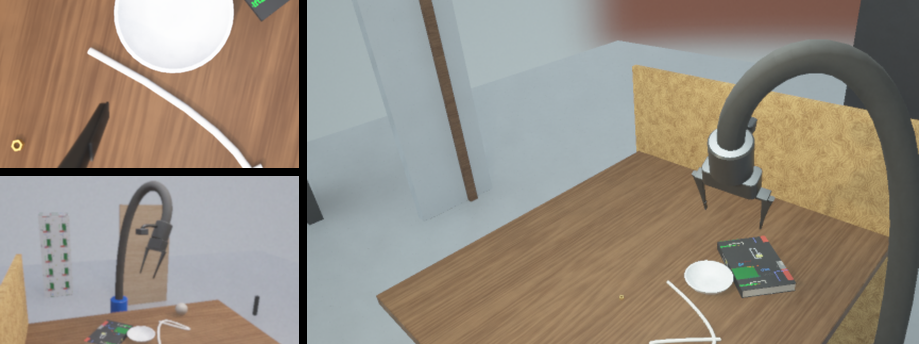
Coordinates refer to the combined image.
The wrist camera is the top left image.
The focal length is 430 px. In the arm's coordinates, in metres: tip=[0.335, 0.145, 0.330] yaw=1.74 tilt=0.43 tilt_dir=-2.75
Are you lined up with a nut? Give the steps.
Nut: pixel (15, 146)
Going straight down, the gripper lands at: (245, 74)
Gap right in the picture ≈ -0.216 m
Gap up in the picture ≈ -0.078 m
Picture right, in the arm's axes = (cos(yaw), sin(yaw)) = (cos(1.74), sin(1.74)) = (-0.168, 0.986)
Picture up, in the arm's axes = (-sin(yaw), cos(yaw)) = (-0.986, -0.168)
Move = gap right × picture right + gap up × picture up = -0.216 × (-0.168, 0.986) + (-0.078) × (-0.986, -0.168) = (0.113, -0.200) m
Goal = tip + move = (0.335, 0.145) + (0.113, -0.200) = (0.448, -0.055) m
Length of the move = √(0.113² + (-0.200)²) = 0.230 m
Lined up (within 0.02 m)? 0.230 ≥ 0.02, so no
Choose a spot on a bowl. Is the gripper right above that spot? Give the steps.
Bowl: pixel (174, 12)
Going straight down, the gripper lands at: (245, 74)
Gap right in the picture ≈ -0.069 m
Gap up in the picture ≈ 0.055 m
Picture right, in the arm's axes = (cos(yaw), sin(yaw)) = (cos(1.74), sin(1.74)) = (-0.168, 0.986)
Picture up, in the arm's axes = (-sin(yaw), cos(yaw)) = (-0.986, -0.168)
Move = gap right × picture right + gap up × picture up = -0.069 × (-0.168, 0.986) + 0.055 × (-0.986, -0.168) = (-0.043, -0.077) m
Goal = tip + move = (0.335, 0.145) + (-0.043, -0.077) = (0.292, 0.068) m
Length of the move = √((-0.043)² + (-0.077)²) = 0.088 m
Lined up (within 0.02 m)? 0.088 ≥ 0.02, so no
